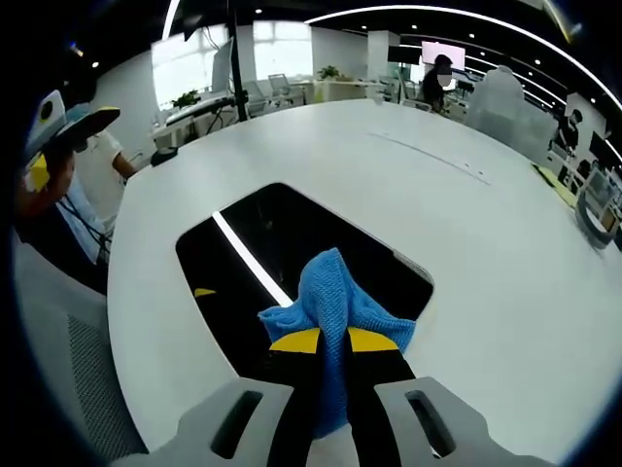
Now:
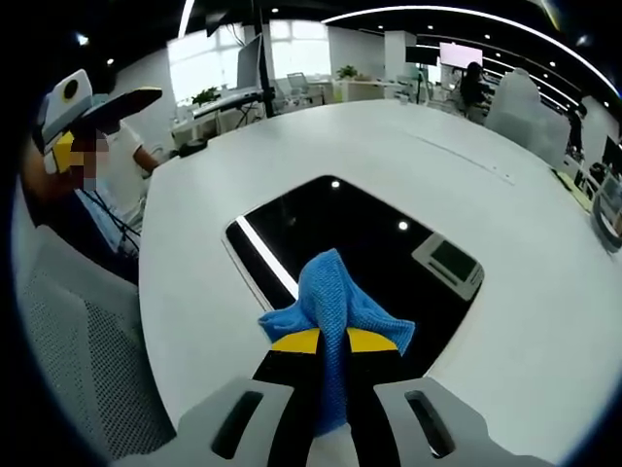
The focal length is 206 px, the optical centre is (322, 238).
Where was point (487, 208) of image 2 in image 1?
[458, 213]
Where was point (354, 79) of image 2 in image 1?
[335, 79]
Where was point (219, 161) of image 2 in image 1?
[189, 168]
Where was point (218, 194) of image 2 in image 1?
[180, 206]
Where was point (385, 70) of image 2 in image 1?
[367, 70]
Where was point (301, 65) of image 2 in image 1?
[283, 66]
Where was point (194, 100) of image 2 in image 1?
[175, 104]
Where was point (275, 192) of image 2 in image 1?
[232, 204]
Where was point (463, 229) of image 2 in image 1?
[427, 238]
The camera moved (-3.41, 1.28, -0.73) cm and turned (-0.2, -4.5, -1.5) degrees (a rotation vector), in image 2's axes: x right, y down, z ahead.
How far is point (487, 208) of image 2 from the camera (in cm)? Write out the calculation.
In image 1: (458, 213)
Lens distortion: too large to triangulate
Depth ≈ 21.4 cm
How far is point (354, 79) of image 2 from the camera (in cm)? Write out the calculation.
In image 1: (335, 79)
Lens distortion: too large to triangulate
Depth ≈ 304.0 cm
